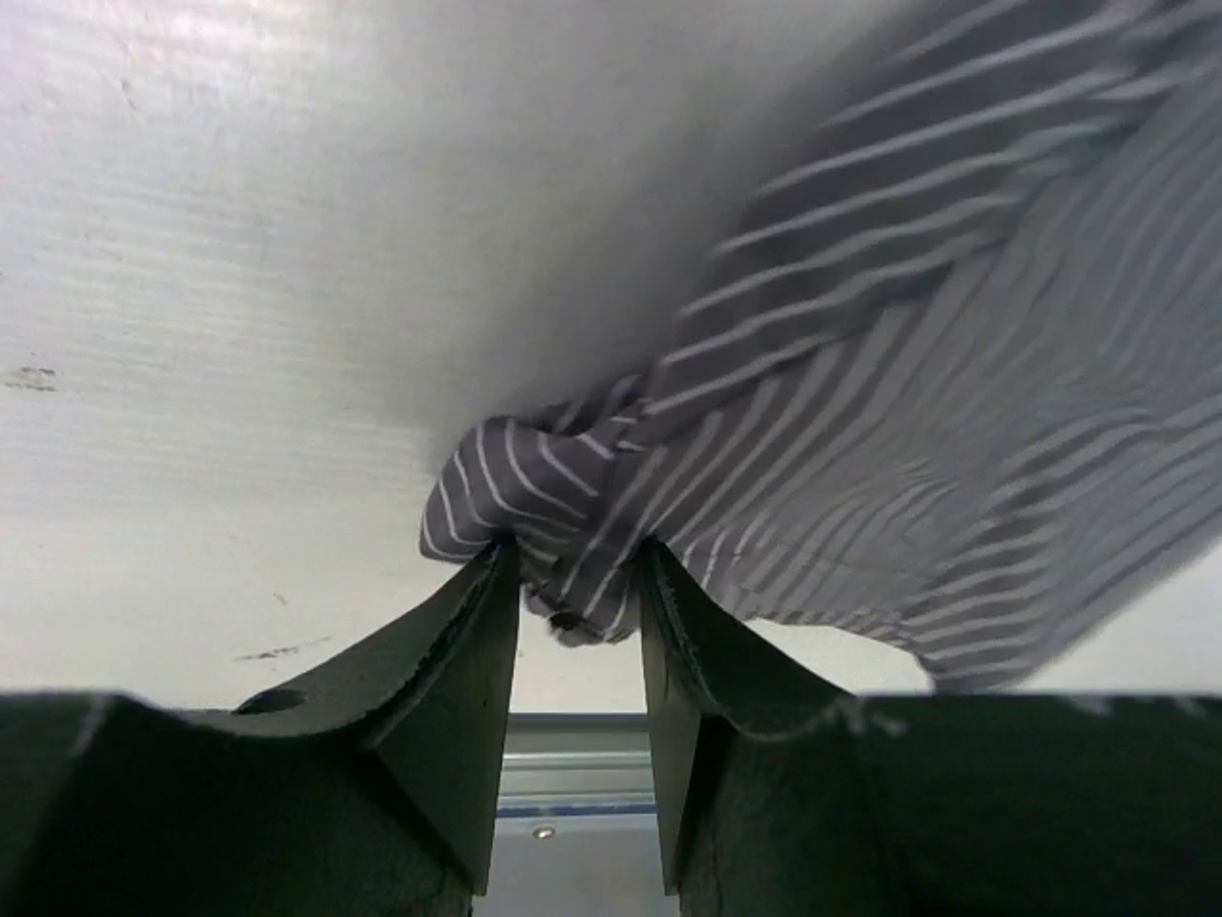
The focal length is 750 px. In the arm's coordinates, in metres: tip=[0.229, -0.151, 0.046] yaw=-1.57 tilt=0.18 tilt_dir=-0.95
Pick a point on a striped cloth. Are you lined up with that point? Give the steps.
Striped cloth: at (923, 425)
Where the gripper would land: (577, 520)
Offset right in the image ≈ 0.073 m
Offset up in the image ≈ 0.015 m
Image right, in the arm's axes = (cos(yaw), sin(yaw)) = (cos(-1.57), sin(-1.57)) = (0.001, -1.000)
Image up, in the arm's axes = (-sin(yaw), cos(yaw)) = (1.000, 0.001)
Move = offset right × image right + offset up × image up = 0.073 × (0.001, -1.000) + 0.015 × (1.000, 0.001) = (0.015, -0.073) m
Goal = tip + move = (0.229, -0.151) + (0.015, -0.073) = (0.244, -0.224) m
Length of the move = √(0.015² + (-0.073)²) = 0.075 m
Lined up (within 0.02 m)? 0.075 ≥ 0.02, so no
